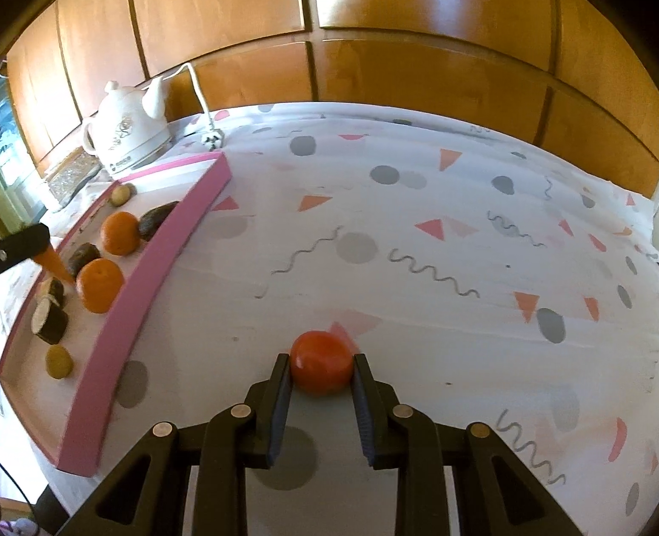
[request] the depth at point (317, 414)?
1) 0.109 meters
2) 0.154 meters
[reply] 1
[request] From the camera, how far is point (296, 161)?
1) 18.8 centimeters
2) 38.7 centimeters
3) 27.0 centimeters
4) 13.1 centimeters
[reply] 3
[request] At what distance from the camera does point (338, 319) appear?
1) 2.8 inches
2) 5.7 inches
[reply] 2
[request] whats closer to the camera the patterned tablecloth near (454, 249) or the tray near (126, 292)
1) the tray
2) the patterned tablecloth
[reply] 1
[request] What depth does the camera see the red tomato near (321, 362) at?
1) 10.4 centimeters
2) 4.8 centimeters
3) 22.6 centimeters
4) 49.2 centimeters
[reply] 1
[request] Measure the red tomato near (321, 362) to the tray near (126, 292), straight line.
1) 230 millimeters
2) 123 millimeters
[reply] 2
